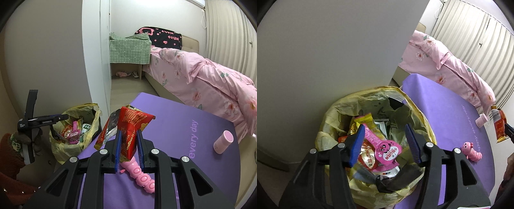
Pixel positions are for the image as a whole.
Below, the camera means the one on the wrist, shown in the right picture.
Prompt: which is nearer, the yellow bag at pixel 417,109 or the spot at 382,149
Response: Out of the yellow bag at pixel 417,109 and the spot at 382,149, closest to the camera is the spot at 382,149.

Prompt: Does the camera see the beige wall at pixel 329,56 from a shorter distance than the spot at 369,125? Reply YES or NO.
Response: YES

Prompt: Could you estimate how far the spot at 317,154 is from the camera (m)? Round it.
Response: The spot at 317,154 is at a depth of 0.06 m.

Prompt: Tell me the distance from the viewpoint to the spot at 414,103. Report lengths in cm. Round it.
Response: The depth of the spot at 414,103 is 32 cm.

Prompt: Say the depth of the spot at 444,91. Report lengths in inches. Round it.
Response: The camera sees the spot at 444,91 at a depth of 16 in.

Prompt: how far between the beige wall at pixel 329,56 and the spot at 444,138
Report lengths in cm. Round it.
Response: The spot at 444,138 lies at a distance from the beige wall at pixel 329,56 of about 29 cm.

